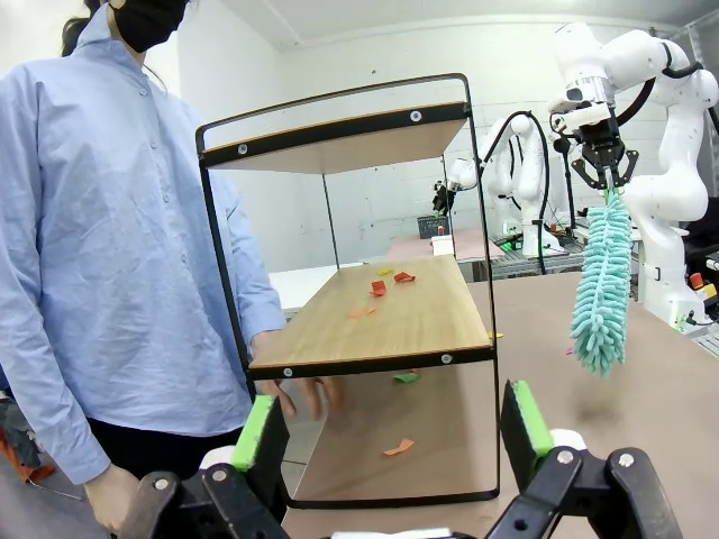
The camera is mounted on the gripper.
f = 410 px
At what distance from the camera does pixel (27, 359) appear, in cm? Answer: around 30.4 cm
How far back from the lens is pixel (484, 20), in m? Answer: around 3.043 m
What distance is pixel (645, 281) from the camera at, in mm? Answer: around 842 mm
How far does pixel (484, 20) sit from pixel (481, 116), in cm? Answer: around 93.2 cm
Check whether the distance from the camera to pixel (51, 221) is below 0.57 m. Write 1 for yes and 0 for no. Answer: 1
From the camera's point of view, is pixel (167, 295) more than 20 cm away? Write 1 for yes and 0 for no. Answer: 1
